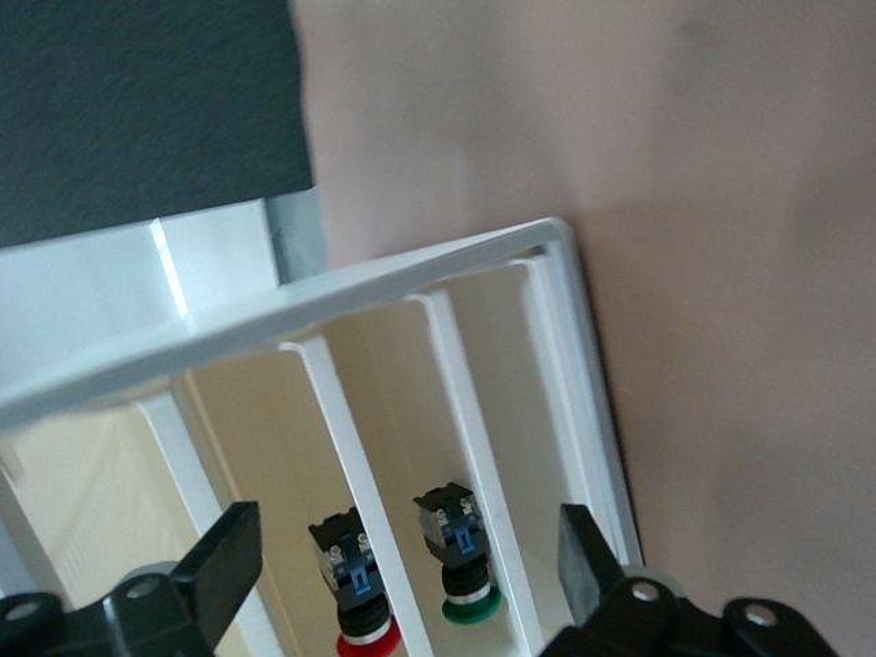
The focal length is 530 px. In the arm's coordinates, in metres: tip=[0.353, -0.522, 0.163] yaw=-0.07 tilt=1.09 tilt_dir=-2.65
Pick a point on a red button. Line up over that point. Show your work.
Red button: pixel (357, 589)
Spot straight below the gripper: (736, 360)
Offset right in the picture: about -0.073 m
Offset up in the picture: about -0.133 m
Picture right, in the arm's axes = (cos(yaw), sin(yaw)) = (cos(-0.07), sin(-0.07)) = (0.998, -0.070)
Picture up, in the arm's axes = (-sin(yaw), cos(yaw)) = (0.070, 0.998)
Move = offset right * picture right + offset up * picture up = -0.073 * (0.998, -0.070) + (-0.133) * (0.070, 0.998) = (-0.082, -0.128) m
Target = tip + move = (0.353, -0.522) + (-0.082, -0.128) = (0.271, -0.650) m
Distance to move = sqrt((-0.082)^2 + (-0.128)^2) = 0.152 m
Already lined up (within 0.02 m)? 0.152 >= 0.02, so no
